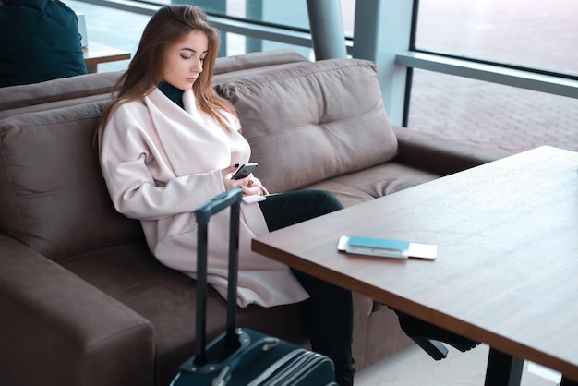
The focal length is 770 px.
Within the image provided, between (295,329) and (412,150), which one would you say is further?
(412,150)

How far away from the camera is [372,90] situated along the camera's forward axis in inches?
124

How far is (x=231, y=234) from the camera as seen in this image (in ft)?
4.88

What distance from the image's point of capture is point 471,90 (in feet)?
13.5

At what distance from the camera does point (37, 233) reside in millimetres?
2146

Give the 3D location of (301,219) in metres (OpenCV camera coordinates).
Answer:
(0.04, 0.08, 2.30)

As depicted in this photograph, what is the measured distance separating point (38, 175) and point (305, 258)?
0.88 m

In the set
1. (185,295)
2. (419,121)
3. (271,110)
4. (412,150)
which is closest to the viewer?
(185,295)

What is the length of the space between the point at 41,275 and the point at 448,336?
103 cm

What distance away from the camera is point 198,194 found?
215 centimetres

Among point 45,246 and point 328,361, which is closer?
point 328,361

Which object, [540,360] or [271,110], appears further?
[271,110]

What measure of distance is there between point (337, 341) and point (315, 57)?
209cm

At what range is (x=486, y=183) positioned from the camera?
2188mm

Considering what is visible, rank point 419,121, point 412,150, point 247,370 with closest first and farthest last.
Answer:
point 247,370 < point 412,150 < point 419,121

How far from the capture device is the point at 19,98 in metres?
2.45

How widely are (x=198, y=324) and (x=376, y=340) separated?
1.07 meters

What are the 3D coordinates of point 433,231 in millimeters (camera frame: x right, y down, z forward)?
(342, 91, 1831)

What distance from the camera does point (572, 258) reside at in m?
1.70

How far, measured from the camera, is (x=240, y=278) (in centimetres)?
211

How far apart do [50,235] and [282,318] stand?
690 mm

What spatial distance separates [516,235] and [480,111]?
2.43 m

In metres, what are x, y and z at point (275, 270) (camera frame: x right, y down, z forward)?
(-0.04, 0.21, 2.15)
